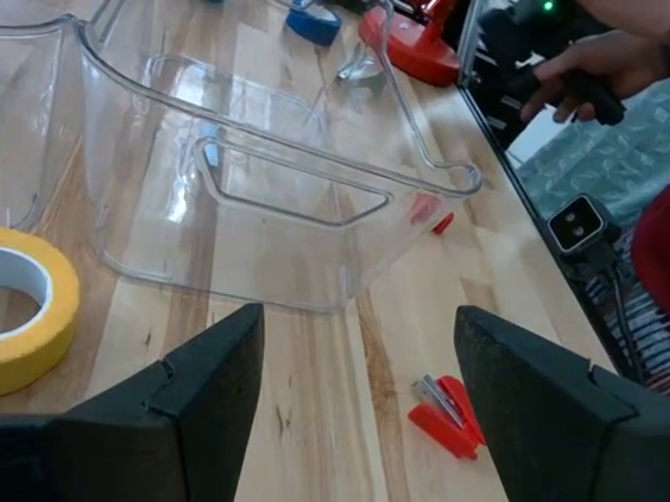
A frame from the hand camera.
Compare the depth of point (285, 386) and point (133, 122). Which is farther?

Point (285, 386).

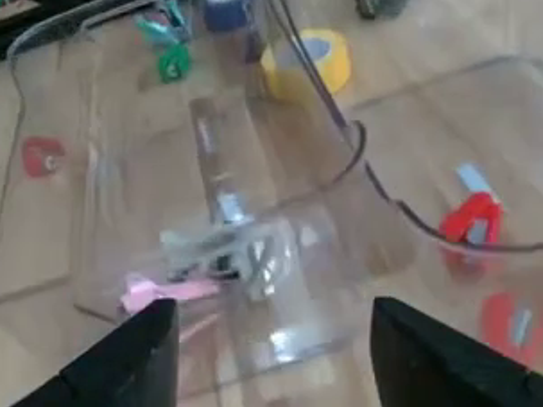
Compare the depth of point (90, 99) and point (540, 27). Which is farther?

Point (90, 99).

